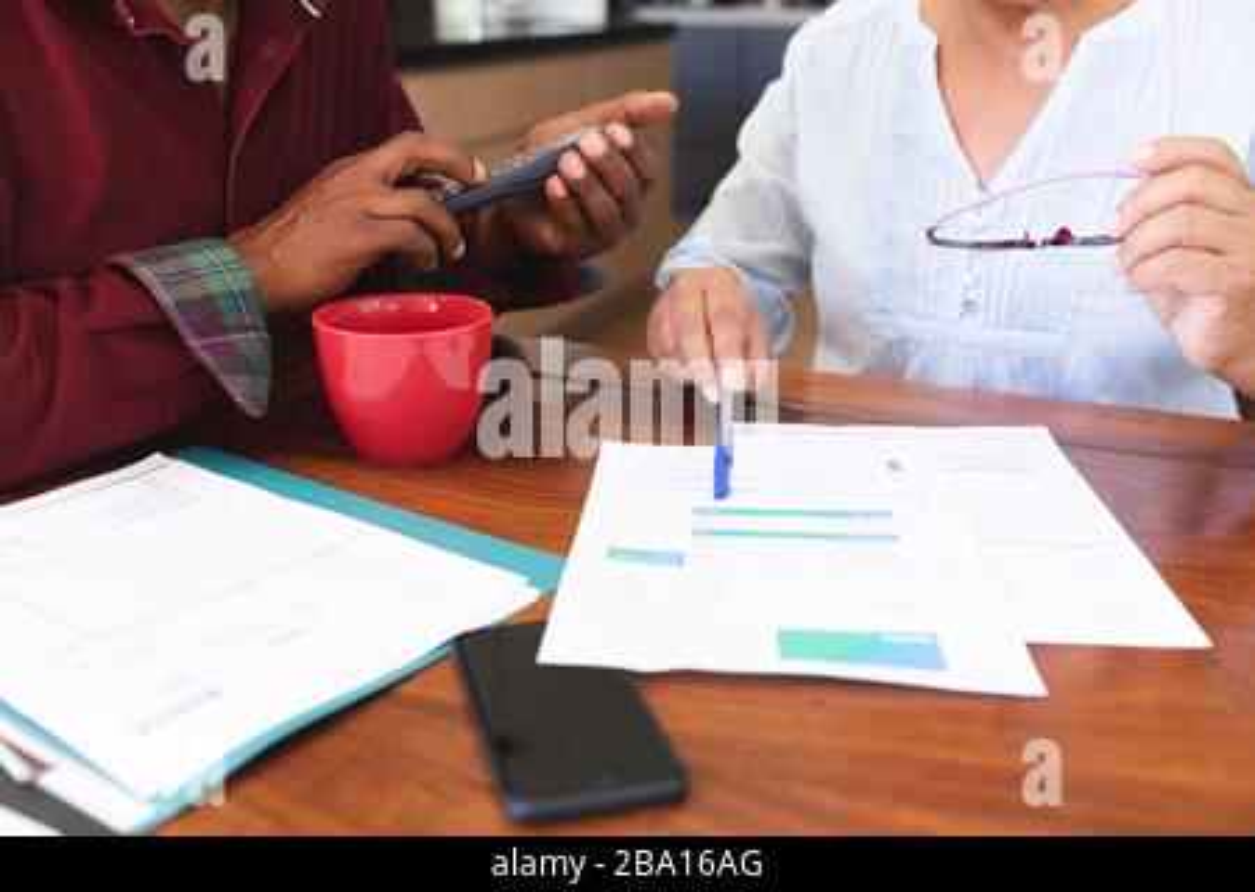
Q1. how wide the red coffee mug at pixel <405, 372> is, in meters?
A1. Around 0.095 meters across.

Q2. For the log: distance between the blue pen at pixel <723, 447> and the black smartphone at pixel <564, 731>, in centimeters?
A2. approx 27.4 centimeters

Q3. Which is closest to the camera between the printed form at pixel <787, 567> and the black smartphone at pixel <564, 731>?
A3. The black smartphone is closest.

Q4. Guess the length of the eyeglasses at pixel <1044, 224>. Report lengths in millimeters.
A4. Somewhere around 155 millimeters.

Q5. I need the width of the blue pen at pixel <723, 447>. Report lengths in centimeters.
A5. roughly 0.9 centimeters

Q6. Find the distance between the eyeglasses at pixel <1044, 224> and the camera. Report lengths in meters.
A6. Somewhere near 1.226 meters.

